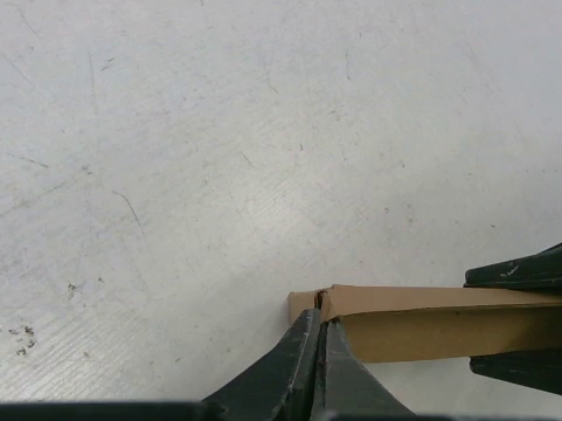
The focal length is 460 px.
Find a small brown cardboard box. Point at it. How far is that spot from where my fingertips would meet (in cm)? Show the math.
Where the fingertips would meet: pixel (318, 325), depth ≈ 14.9 cm
Small brown cardboard box: pixel (395, 324), depth ≈ 16.0 cm
Forward = object depth - fingertip depth = 16.0 - 14.9 = 1.1 cm
Right of the fingertips ≈ 2.6 cm
Down from the fingertips ≈ 0.1 cm
Straight-line distance = √(forward² + right² + down²) = √(1.1² + 2.6² + 0.1²) = 2.8 cm
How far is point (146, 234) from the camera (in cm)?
21.3
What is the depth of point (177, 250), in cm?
21.8
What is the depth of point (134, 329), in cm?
20.0
